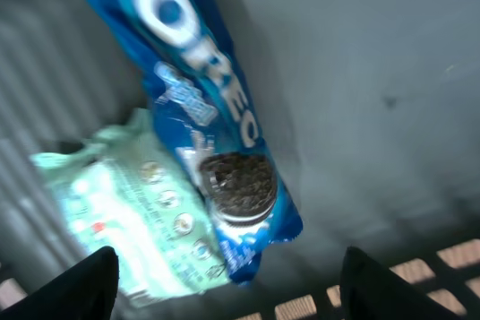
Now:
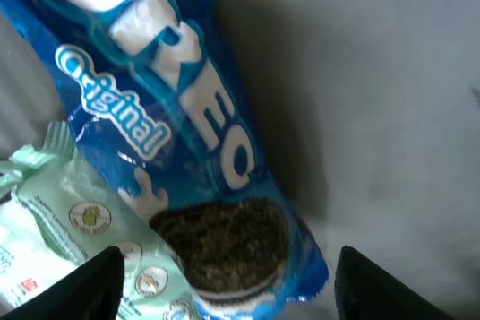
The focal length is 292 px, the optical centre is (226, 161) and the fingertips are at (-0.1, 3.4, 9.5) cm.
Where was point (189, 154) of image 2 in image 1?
[224, 124]
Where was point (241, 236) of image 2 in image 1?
[250, 177]
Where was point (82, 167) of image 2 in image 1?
[151, 137]
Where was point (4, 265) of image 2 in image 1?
[84, 211]
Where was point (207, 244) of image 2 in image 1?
[232, 179]
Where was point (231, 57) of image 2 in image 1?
[242, 76]
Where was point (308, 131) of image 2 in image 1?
[286, 122]
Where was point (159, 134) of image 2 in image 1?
[211, 113]
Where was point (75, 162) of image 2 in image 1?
[147, 134]
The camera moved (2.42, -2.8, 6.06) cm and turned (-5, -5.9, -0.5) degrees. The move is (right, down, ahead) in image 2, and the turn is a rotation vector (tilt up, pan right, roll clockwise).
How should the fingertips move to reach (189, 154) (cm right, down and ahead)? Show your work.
In image 1: (224, 124)
Lens distortion: small
Corrected for the turn = (224, 124) rotated by (5, 5.9, 0.5) degrees = (255, 98)
Disparity in x = 255 - 189 = 66 px
Pixels from centre = 255 - 226 = 29 px
Depth = (focal length * move right - pixels from centre * move ahead) / disparity = (292 * 2.42 - 29 * 6.06) / 66 = (706.64 - 175.74) / 66 = 530.9 / 66 = 8.0 cm
Right of the camera = (x - centre x) * depth / focal length = (189 - 226) * 8.0 / 292 = -1.0 cm
Down from the camera = (y - centre y) * depth / focal length = (154 - 161) * 8.0 / 292 = -0.2 cm
Offset = (right, down, depth) - fingertips = (-1.0, -0.2, 8.0) - (-0.1, 3.4, 9.5) = (-0.9, -3.6, -1.5) cm
Between the fingers? no
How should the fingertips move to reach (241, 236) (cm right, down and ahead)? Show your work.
In image 1: (250, 177)
Lens distortion: small
Corrected for the turn = (250, 177) rotated by (5, 5.9, 0.5) degrees = (281, 152)
Disparity in y = 152 - 236 = -84 px
Pixels from centre = 152 - 161 = -9 px
Depth = (focal length * move down - pixels from centre * move ahead) / disparity = (292 * (-2.8) - (-9) * 6.06) / (-84) = (-817.6 - (-54.54)) / (-84) = -763.06 / (-84) = 9.1 cm
Right of the camera = (x - centre x) * depth / focal length = (241 - 226) * 9.1 / 292 = 0.5 cm
Down from the camera = (y - centre y) * depth / focal length = (236 - 161) * 9.1 / 292 = 2.3 cm
Offset = (right, down, depth) - fingertips = (0.5, 2.3, 9.1) - (-0.1, 3.4, 9.5) = (0.6, -1.1, -0.4) cm
Between the fingers? maybe
